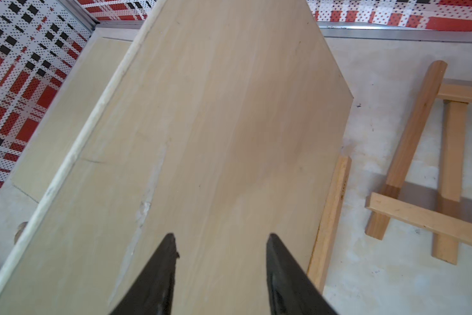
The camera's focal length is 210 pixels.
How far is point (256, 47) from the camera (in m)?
0.18
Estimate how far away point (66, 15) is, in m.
0.73
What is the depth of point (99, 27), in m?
0.78
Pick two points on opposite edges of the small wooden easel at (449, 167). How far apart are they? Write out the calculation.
Physical size ≈ 23.0 cm
Endpoints: (442, 259), (456, 85)
Size in the image = √((456 − 442)² + (259 − 85)²) = 175 px
